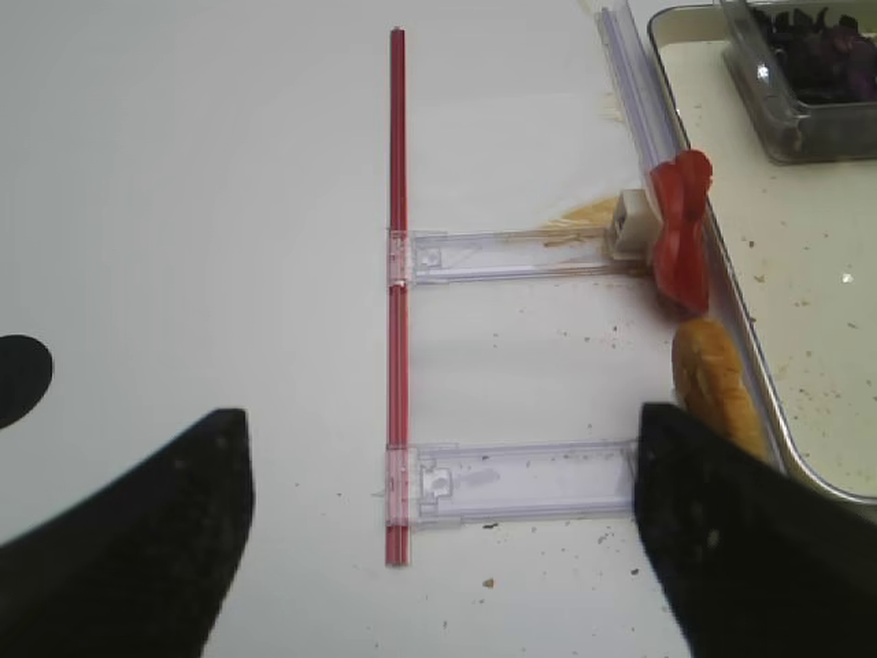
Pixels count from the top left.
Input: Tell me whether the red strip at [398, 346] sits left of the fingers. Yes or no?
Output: yes
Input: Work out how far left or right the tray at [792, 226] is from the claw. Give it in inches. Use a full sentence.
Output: The left/right gap between the gripper fingers and the tray at [792, 226] measures 8.5 inches right.
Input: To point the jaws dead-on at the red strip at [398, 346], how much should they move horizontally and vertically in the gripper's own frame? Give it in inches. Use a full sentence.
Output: To line the gripper up with the red strip at [398, 346] in its own frame, it should move 0.9 inches left and 3.6 inches down.
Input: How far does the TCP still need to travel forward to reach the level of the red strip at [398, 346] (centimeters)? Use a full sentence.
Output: Along the tool axis, the red strip at [398, 346] sits beyond the tool tip by 23.8 centimeters.
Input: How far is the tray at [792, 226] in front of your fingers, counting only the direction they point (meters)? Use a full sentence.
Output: In the pointing direction, the distance still to close between the jaws and the tray at [792, 226] is 0.291 meters.
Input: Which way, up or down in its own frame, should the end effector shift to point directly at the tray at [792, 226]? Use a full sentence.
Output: For pointing at the tray at [792, 226], the required vertical shift in the gripper's own frame is down.
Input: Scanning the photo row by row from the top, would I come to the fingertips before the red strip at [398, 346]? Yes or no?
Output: No.
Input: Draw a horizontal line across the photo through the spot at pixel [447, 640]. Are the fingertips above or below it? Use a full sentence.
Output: The fingertips appear above the spot at pixel [447, 640] in the photo.
